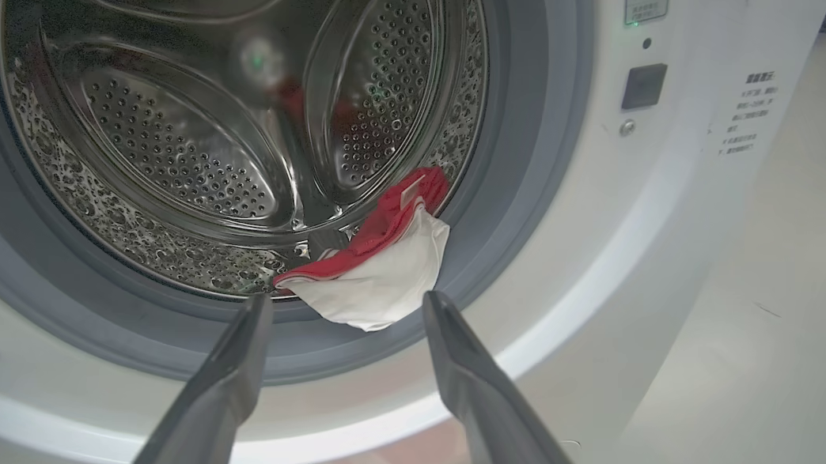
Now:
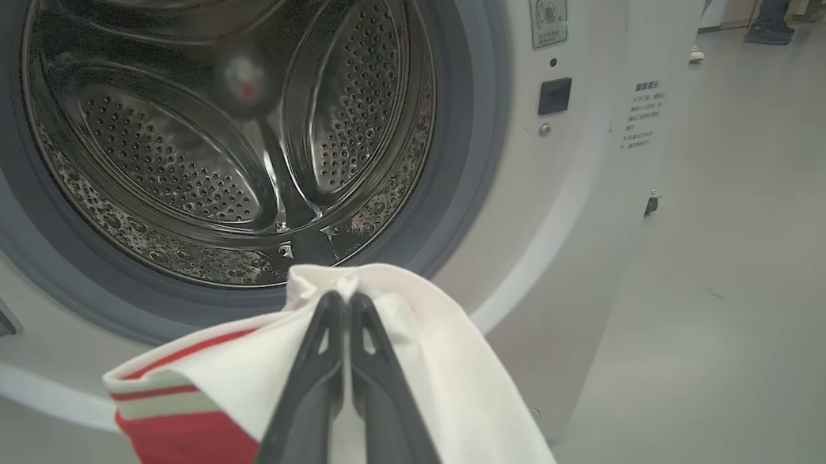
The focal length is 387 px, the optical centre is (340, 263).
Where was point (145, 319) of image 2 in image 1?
[138, 344]
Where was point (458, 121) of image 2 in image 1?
[519, 115]
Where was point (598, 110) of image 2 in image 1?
[696, 105]
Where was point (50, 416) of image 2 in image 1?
[30, 446]
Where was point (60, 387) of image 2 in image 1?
[41, 416]
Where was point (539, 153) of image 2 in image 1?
[618, 157]
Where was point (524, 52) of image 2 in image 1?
[612, 29]
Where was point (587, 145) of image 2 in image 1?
[677, 148]
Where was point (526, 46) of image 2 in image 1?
[616, 21]
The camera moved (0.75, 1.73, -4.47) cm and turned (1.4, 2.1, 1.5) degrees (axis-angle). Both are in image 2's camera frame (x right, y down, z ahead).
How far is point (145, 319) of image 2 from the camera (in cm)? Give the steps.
Match in image 1: (138, 344)
Lens distortion: small
Corrected for the turn = (138, 344) rotated by (-1.4, -2.1, -1.5) degrees = (121, 361)
Shift in y = 361 − 319 = 42 px
Pixels from centre = 361 − 263 = 98 px
Depth = (focal length × move down − pixels from centre × move ahead) / shift = (387 × 1.73 − 98 × (-4.47)) / 42 = (669.51 − (-438.06)) / 42 = 1107.57 / 42 = 26.4 cm
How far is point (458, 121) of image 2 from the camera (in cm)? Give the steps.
Match in image 1: (519, 115)
Lens distortion: small
Corrected for the turn = (519, 115) rotated by (-1.4, -2.1, -1.5) degrees = (497, 124)
Shift in x = 497 − 458 = 39 px
Pixels from centre = 497 − 340 = 157 px
Depth = (focal length × move right − pixels from centre × move ahead) / shift = (387 × 0.75 − 157 × (-4.47)) / 39 = (290.25 − (-701.79)) / 39 = 992.04 / 39 = 25.4 cm
